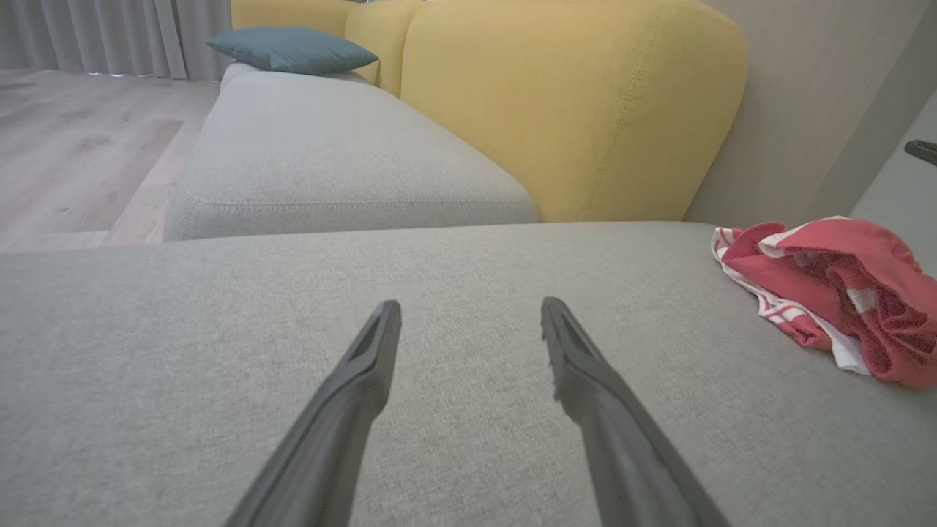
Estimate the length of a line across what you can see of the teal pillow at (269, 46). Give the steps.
True span ≈ 65.2 cm
Edge pixels: (209, 41), (378, 57)
Span in pixels = √((378 - 209)² + (57 - 41)²) = 170 px
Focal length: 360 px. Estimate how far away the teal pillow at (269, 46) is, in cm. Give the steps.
Distance from the camera = focal length · true span / span in pixels = 360 · 65.2 / 170 = 138.1 cm
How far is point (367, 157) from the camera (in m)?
0.554
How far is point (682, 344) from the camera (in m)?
0.251
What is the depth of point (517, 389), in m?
0.193
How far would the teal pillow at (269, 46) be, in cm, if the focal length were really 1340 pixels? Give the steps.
Distance from the camera = focal length · true span / span in pixels = 1340 · 65.2 / 170 = 513.9 cm
